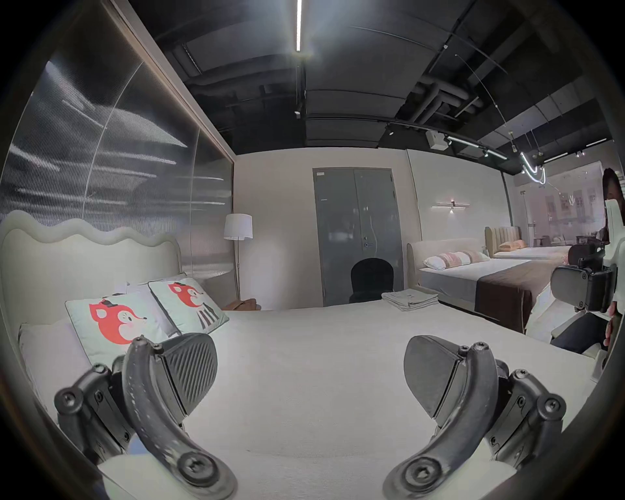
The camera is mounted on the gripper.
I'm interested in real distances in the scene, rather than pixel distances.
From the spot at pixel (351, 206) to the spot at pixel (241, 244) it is 1.9 m.
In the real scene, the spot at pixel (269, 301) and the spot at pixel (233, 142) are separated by 3.0 m, point to point.
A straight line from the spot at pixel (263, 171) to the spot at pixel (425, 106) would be 3.3 m long.
